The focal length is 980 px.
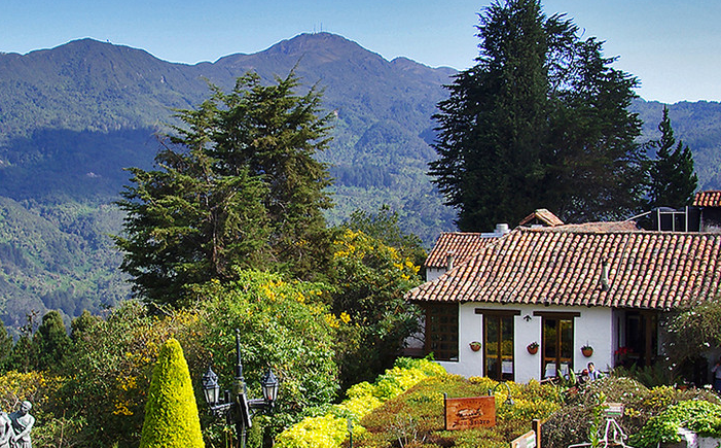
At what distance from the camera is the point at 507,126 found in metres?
40.0

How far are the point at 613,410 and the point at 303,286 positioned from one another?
9803mm

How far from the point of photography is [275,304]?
2065cm

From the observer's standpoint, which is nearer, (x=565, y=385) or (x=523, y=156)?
(x=565, y=385)

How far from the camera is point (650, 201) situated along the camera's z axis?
44.4 meters

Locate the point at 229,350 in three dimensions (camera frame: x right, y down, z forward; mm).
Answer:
(-2638, 2551, 19472)

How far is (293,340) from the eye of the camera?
19.7 meters

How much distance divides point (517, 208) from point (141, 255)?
1677cm

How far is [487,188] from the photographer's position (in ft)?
134

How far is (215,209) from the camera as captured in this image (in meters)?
29.6

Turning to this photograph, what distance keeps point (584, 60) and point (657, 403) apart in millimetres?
30962

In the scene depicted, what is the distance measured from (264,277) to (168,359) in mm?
12830

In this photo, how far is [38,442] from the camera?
20.0 meters

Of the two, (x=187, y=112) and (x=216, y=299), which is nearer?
(x=216, y=299)

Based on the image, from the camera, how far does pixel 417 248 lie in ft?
135

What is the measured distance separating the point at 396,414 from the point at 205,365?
4.89 m

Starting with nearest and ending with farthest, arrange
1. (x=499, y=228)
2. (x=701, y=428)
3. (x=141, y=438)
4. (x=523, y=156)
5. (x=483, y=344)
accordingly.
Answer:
(x=141, y=438) < (x=701, y=428) < (x=483, y=344) < (x=499, y=228) < (x=523, y=156)

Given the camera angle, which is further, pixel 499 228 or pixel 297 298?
pixel 499 228

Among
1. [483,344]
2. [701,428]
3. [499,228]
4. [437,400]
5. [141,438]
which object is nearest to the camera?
[141,438]

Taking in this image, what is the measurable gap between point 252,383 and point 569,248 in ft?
36.9

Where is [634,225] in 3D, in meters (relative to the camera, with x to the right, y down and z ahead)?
(9.40, 0.08, 36.12)

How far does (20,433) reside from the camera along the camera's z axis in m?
10.5

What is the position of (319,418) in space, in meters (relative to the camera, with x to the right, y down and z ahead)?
(-0.74, 3.39, 17.04)
